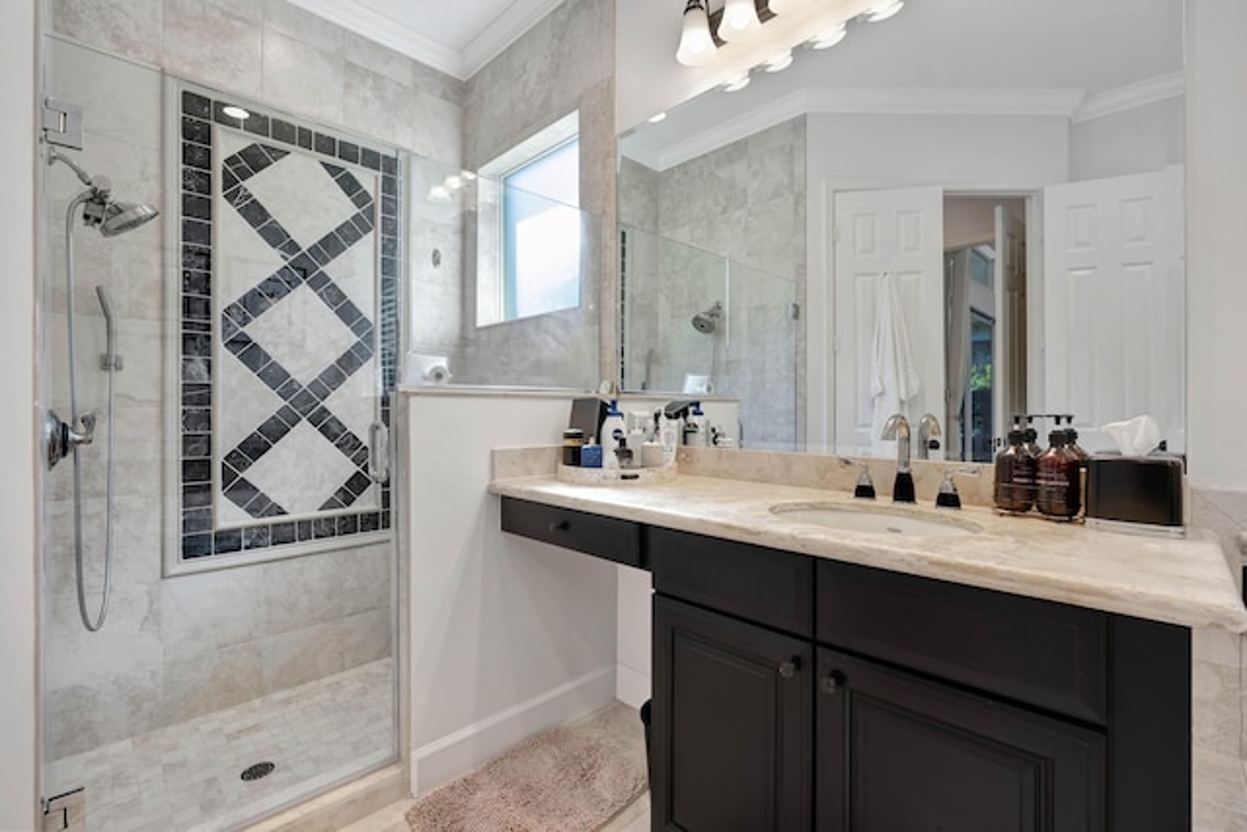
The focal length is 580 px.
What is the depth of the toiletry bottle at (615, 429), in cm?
181.4
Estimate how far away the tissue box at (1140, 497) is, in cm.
99.0
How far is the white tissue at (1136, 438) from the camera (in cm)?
103.4
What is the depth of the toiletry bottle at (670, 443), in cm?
188.2
